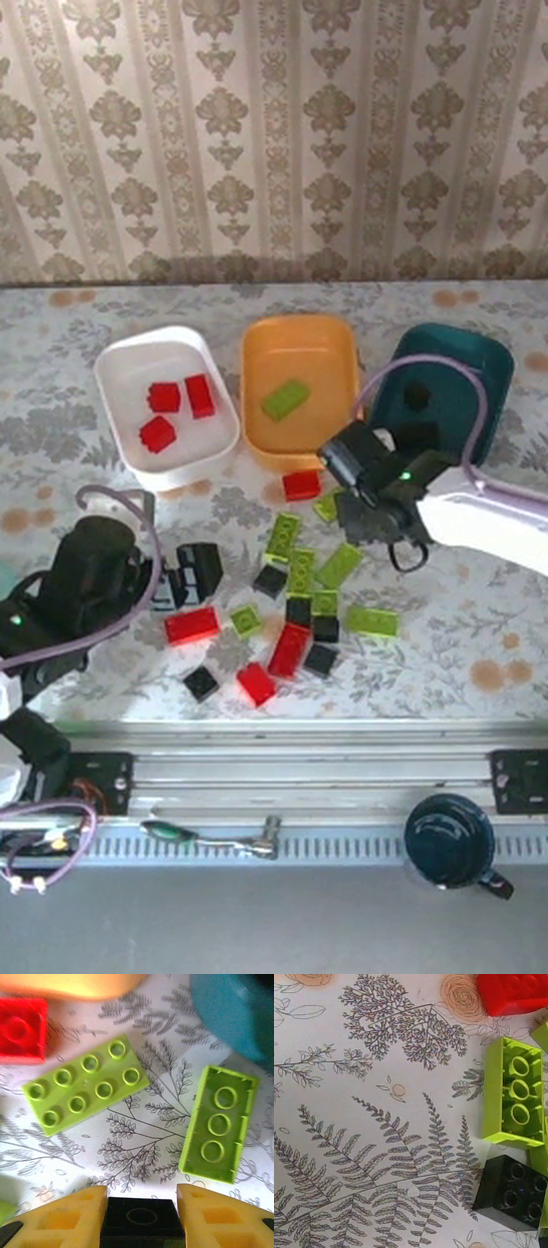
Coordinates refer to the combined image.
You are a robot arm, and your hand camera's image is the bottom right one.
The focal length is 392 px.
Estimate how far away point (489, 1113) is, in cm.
23.2
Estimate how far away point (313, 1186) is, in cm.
19.2
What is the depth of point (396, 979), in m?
0.254
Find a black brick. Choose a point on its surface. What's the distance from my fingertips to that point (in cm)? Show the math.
Where the fingertips would meet: at (419, 1240), depth ~ 9.4 cm
Black brick: at (514, 1192), depth ~ 20.8 cm
Forward = object depth - fingertip depth = 20.8 - 9.4 = 11.4 cm
Right of the fingertips ~ 5.3 cm
Down from the fingertips ~ 1.6 cm
Total distance = sqrt(forward**2 + right**2 + down**2) = sqrt(11.4**2 + 5.3**2 + 1.6**2) = 12.7 cm
